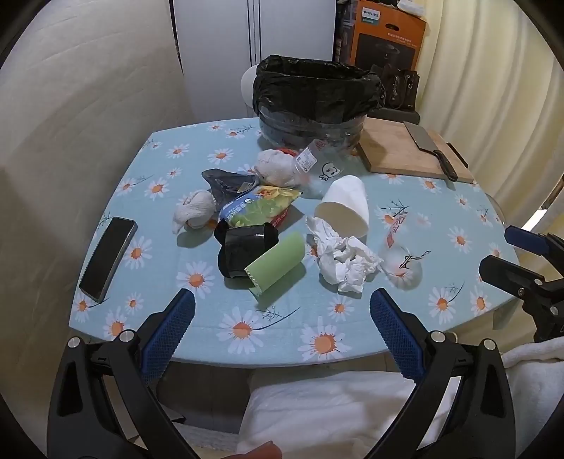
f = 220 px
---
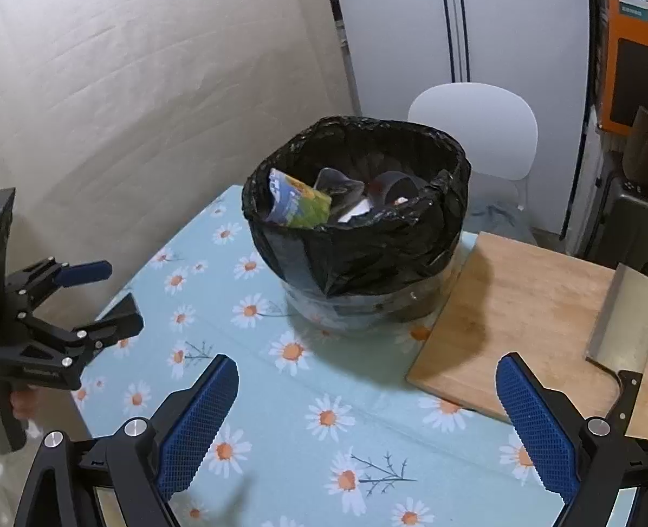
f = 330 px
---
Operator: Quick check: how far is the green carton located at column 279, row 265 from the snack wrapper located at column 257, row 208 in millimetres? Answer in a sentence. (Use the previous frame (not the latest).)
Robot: Going straight from the green carton located at column 279, row 265 to the snack wrapper located at column 257, row 208 covers 105 mm.
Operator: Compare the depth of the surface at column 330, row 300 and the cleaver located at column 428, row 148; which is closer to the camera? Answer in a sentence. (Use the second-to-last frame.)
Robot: Depth-wise, of the surface at column 330, row 300 and the cleaver located at column 428, row 148, the nearer is the surface at column 330, row 300.
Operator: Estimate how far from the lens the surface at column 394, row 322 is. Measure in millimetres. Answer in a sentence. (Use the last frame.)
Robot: The surface at column 394, row 322 appears at a camera distance of 367 mm.
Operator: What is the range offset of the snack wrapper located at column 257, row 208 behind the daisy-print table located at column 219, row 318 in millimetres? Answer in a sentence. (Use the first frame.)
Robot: The camera's distance to the snack wrapper located at column 257, row 208 is greater than its distance to the daisy-print table located at column 219, row 318 by 59 mm.
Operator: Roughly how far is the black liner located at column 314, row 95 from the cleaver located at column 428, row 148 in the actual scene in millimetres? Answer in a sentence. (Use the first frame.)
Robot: The straight-line distance between the black liner located at column 314, row 95 and the cleaver located at column 428, row 148 is 389 mm.
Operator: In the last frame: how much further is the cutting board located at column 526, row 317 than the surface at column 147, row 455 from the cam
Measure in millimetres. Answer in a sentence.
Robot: The range offset of the cutting board located at column 526, row 317 beyond the surface at column 147, row 455 is 266 mm.
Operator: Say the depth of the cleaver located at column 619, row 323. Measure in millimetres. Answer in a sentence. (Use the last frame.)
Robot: The camera sees the cleaver located at column 619, row 323 at a depth of 273 mm.
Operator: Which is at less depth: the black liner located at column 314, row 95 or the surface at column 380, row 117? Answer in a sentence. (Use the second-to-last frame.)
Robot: Of the black liner located at column 314, row 95 and the surface at column 380, row 117, the lower depth value goes to the black liner located at column 314, row 95.
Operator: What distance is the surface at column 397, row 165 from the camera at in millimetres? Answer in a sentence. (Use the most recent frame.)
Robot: The surface at column 397, row 165 appears at a camera distance of 441 mm.
